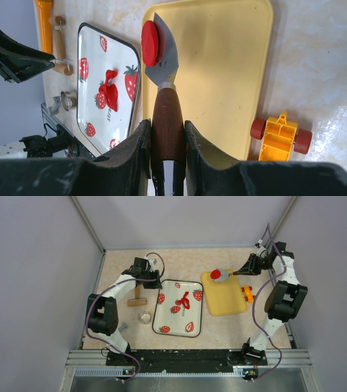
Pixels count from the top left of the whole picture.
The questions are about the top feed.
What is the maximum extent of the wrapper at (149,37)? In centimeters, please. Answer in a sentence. Measured along its longest side, the wrapper at (149,37) is about 5.6 centimeters.
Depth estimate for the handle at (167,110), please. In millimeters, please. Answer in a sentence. The range from the camera to the handle at (167,110) is 138 millimeters.
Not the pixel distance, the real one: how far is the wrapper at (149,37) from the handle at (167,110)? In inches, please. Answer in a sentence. distance from the wrapper at (149,37) to the handle at (167,110) is roughly 4.9 inches
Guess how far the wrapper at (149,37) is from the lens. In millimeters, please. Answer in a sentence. From the lens, the wrapper at (149,37) is about 224 millimeters away.
